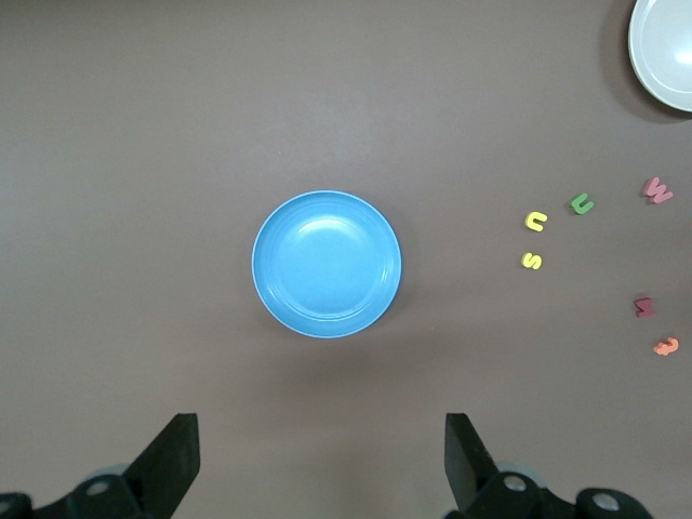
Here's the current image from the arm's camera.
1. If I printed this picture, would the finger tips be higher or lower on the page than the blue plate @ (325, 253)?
Lower.
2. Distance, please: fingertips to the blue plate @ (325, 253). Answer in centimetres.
About 41.4 centimetres.
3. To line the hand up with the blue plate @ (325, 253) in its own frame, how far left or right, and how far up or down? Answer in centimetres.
Left: 2.2 centimetres / up: 4.1 centimetres.
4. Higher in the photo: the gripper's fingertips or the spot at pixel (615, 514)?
The gripper's fingertips.
